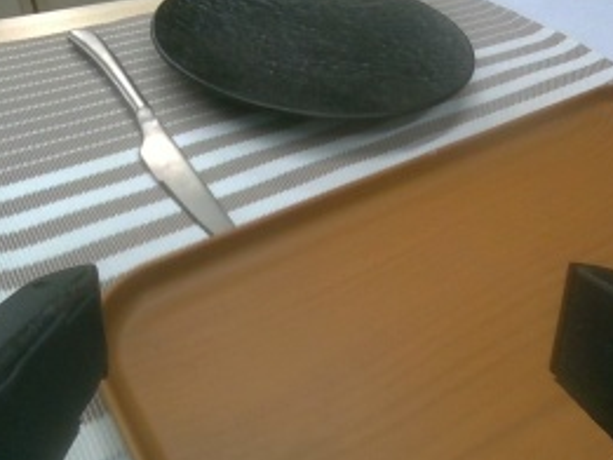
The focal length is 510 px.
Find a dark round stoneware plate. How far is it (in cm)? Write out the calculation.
Pixel: (315, 45)
Endpoints: (152, 29), (473, 61)
Size in pixels = √((473 − 152)² + (61 − 29)²) = 323 px
Physical size ≈ 20.2 cm
Depth = focal length × physical size / size in pixels = 510 × 20.2 / 323 = 31.9 cm
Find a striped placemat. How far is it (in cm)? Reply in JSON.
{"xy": [62, 200], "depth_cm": 23.6}
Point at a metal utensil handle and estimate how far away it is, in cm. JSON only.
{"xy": [83, 38], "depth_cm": 33.2}
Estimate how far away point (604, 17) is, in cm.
44.6
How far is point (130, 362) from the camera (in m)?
0.181
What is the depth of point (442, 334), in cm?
20.1
